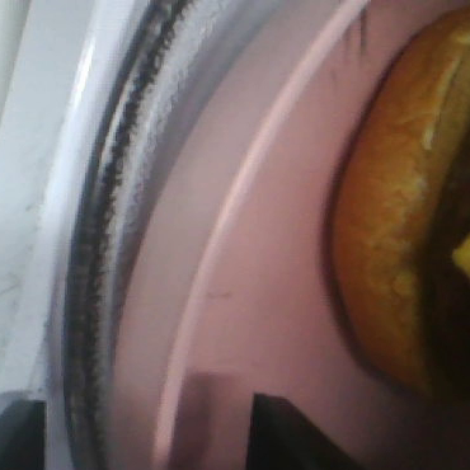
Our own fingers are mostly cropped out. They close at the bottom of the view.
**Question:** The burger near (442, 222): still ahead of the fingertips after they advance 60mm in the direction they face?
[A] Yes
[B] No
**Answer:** B

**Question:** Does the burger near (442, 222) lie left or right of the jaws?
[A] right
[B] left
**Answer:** A

